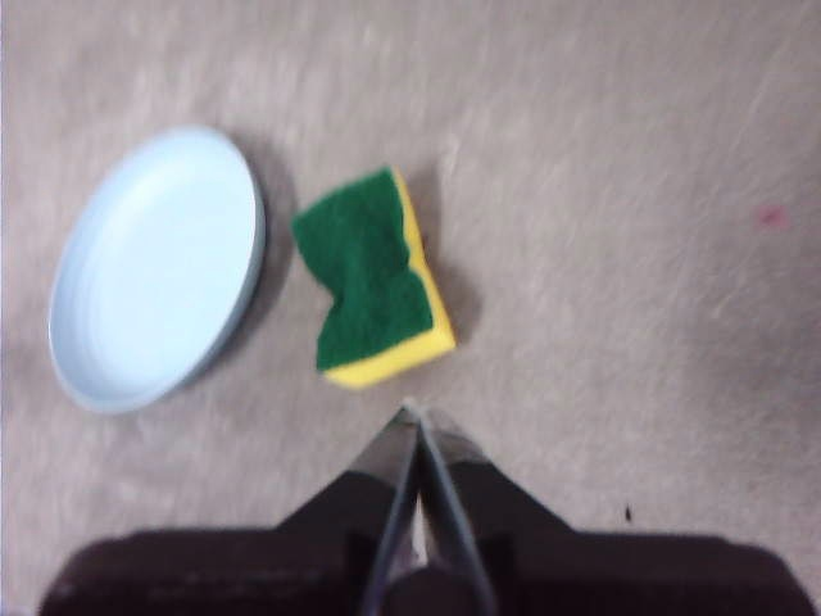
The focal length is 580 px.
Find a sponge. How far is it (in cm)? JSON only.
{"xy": [386, 326], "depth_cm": 26.9}
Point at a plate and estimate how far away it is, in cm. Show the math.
Position in the image: (158, 272)
Endpoints: (89, 407), (225, 136)
Apparent span = sqrt((225 - 89)^2 + (407 - 136)^2) = 303 px
Actual span ≈ 19.9 cm
Distance = focal length * actual span / apparent span = 580 * 19.9 / 303 = 38.1 cm
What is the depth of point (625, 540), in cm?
5.8
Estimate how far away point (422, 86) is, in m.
0.35
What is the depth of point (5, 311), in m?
0.51
